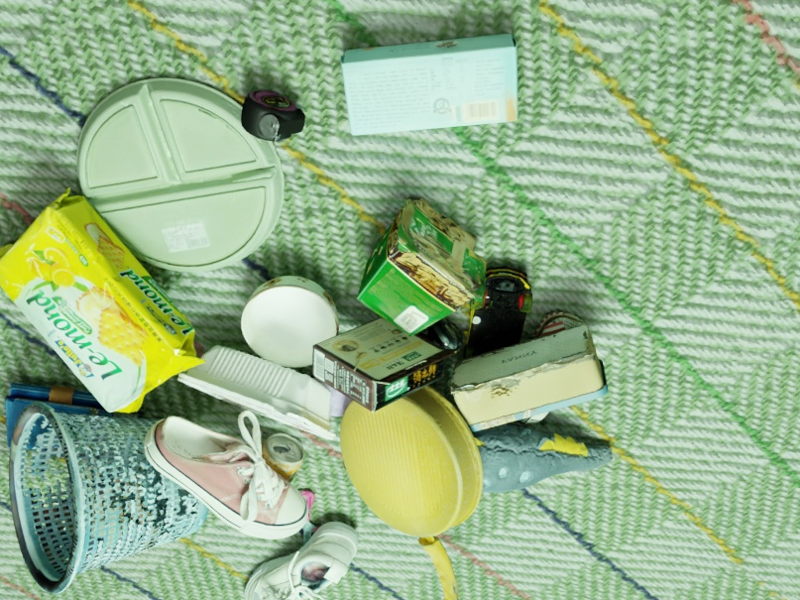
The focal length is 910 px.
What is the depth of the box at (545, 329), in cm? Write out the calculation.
Endpoints: (551, 311), (542, 419)
True size ≈ 13.3 cm
Apparent size = √((551 - 542)² + (419 - 311)²) = 108 px
Distance = focal length × true size / apparent size = 910 × 13.3 / 108 = 112.1 cm
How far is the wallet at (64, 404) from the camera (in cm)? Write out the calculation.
Endpoints: (7, 444), (106, 411)
True size ≈ 13.6 cm
Apparent size = √((106 - 7)² + (444 - 411)²) = 104 px
Distance = focal length × true size / apparent size = 910 × 13.6 / 104 = 119.0 cm
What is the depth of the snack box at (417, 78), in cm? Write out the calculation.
Endpoints: (345, 94), (517, 77)
True size ≈ 17.3 cm
Apparent size = √((517 - 345)² + (94 - 77)²) = 173 px
Distance = focal length × true size / apparent size = 910 × 17.3 / 173 = 91.0 cm
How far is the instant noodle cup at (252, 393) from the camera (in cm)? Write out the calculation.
Endpoints: (178, 375), (338, 436)
True size ≈ 20.6 cm
Apparent size = √((338 - 178)² + (436 - 375)²) = 171 px
Distance = focal length × true size / apparent size = 910 × 20.6 / 171 = 109.6 cm
